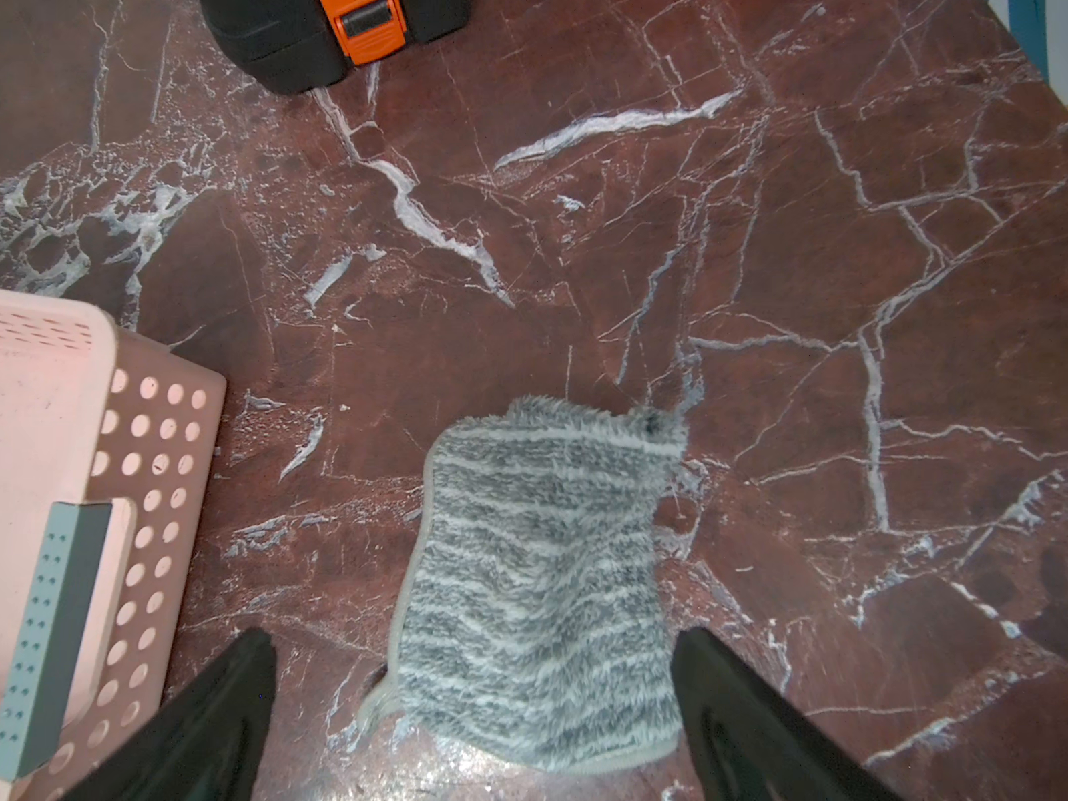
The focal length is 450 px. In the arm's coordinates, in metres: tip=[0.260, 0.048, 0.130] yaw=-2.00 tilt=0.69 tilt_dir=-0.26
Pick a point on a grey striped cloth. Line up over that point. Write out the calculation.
Grey striped cloth: pixel (536, 589)
Where the gripper would land: (502, 584)
Error right in the image ≈ 0.013 m
Error up in the image ≈ 0.000 m
Image right, in the arm's axes = (cos(yaw), sin(yaw)) = (cos(-2.00), sin(-2.00)) = (-0.416, -0.909)
Image up, in the arm's axes = (-sin(yaw), cos(yaw)) = (0.909, -0.416)
Move = error right × image right + error up × image up = 0.013 × (-0.416, -0.909) + 0.000 × (0.909, -0.416) = (-0.005, -0.012) m
Target = tip + move = (0.260, 0.048) + (-0.005, -0.012) = (0.255, 0.036) m
Length of the move = √((-0.005)² + (-0.012)²) = 0.013 m
Lined up before the move (within 0.02 m)? 0.013 < 0.02, so yes
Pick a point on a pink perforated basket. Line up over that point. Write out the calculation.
Pink perforated basket: pixel (154, 451)
Where the gripper would land: (502, 584)
Error right in the image ≈ -0.145 m
Error up in the image ≈ 0.046 m
Image right, in the arm's axes = (cos(yaw), sin(yaw)) = (cos(-2.00), sin(-2.00)) = (-0.416, -0.909)
Image up, in the arm's axes = (-sin(yaw), cos(yaw)) = (0.909, -0.416)
Move = error right × image right + error up × image up = -0.145 × (-0.416, -0.909) + 0.046 × (0.909, -0.416) = (0.102, 0.113) m
Target = tip + move = (0.260, 0.048) + (0.102, 0.113) = (0.362, 0.161) m
Length of the move = √(0.102² + 0.113²) = 0.152 m
Lined up before the move (within 0.02 m)? 0.152 ≥ 0.02, so no
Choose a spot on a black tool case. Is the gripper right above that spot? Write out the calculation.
Black tool case: pixel (294, 41)
Where the gripper would land: (502, 584)
Error right in the image ≈ -0.102 m
Error up in the image ≈ 0.236 m
Image right, in the arm's axes = (cos(yaw), sin(yaw)) = (cos(-2.00), sin(-2.00)) = (-0.416, -0.909)
Image up, in the arm's axes = (-sin(yaw), cos(yaw)) = (0.909, -0.416)
Move = error right × image right + error up × image up = -0.102 × (-0.416, -0.909) + 0.236 × (0.909, -0.416) = (0.257, -0.005) m
Target = tip + move = (0.260, 0.048) + (0.257, -0.005) = (0.517, 0.043) m
Length of the move = √(0.257² + (-0.005)²) = 0.257 m
Lined up (within 0.02 m)? 0.257 ≥ 0.02, so no
